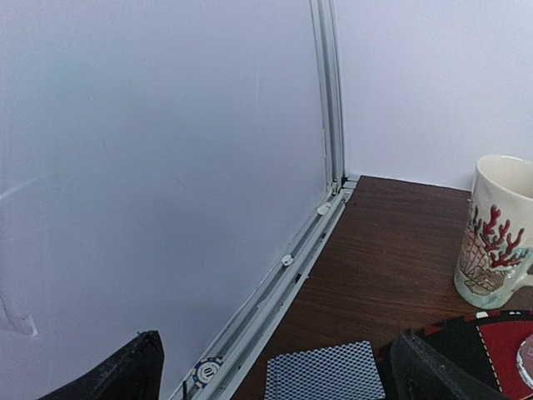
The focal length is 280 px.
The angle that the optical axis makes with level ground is 29°.
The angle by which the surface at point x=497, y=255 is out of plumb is 2°.
